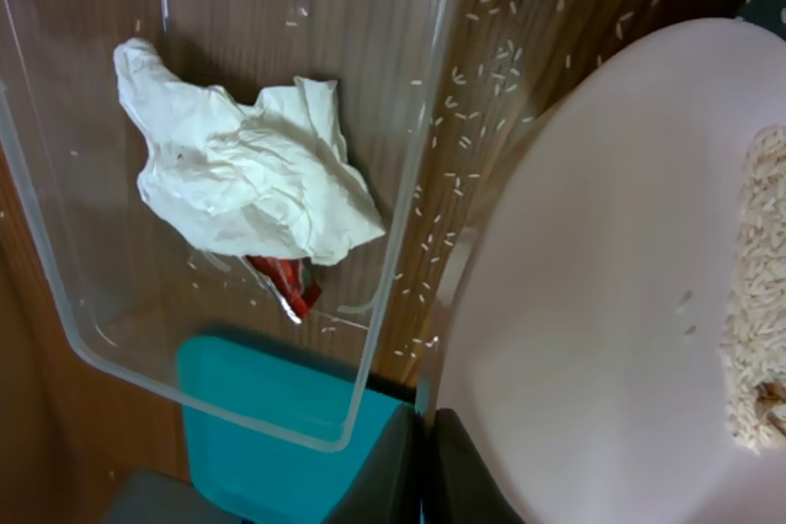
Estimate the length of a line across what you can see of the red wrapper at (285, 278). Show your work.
Actual size ≈ 2.3 cm
Endpoints: (275, 287), (304, 265)
Apparent size = √((304 - 275)² + (287 - 265)²) = 36 px
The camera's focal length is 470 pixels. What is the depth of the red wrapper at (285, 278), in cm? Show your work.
Distance = focal length × actual size / apparent size = 470 × 2.3 / 36 = 30.0 cm
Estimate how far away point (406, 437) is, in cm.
7.8
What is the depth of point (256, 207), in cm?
28.2
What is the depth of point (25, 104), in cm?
21.2
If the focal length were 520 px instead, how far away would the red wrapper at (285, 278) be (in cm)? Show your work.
Distance = focal length × actual size / apparent size = 520 × 2.3 / 36 = 33.2 cm
